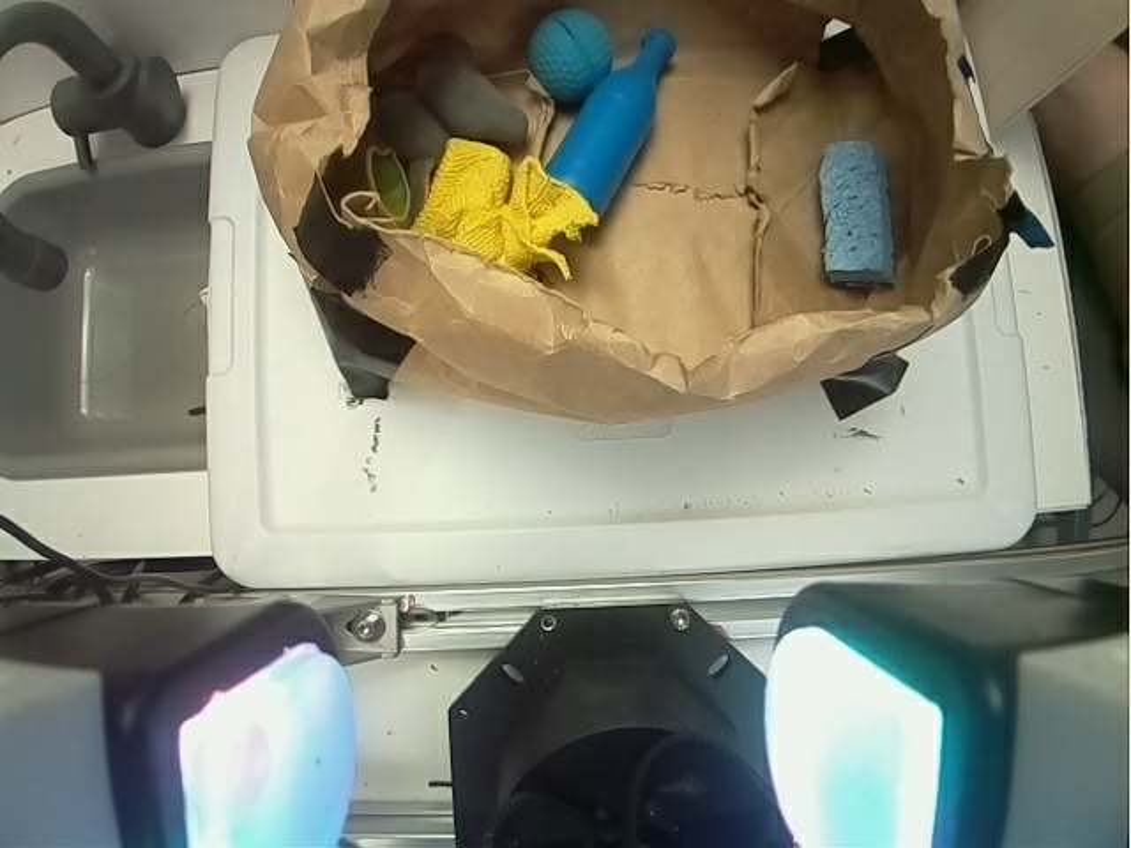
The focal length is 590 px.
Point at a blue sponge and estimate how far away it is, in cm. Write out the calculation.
Location: (857, 212)
Endpoints: (822, 215), (891, 212)
Apparent size = sqrt((891 - 822)**2 + (215 - 212)**2) = 69 px
Physical size ~ 3.0 cm
Depth = focal length * physical size / apparent size = 590 * 3.0 / 69 = 25.7 cm
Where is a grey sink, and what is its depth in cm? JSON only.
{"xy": [106, 318], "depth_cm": 37.6}
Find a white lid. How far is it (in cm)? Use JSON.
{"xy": [619, 504], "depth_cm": 27.7}
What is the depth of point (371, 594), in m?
0.278
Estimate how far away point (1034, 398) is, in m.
0.276
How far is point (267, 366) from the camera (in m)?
0.288
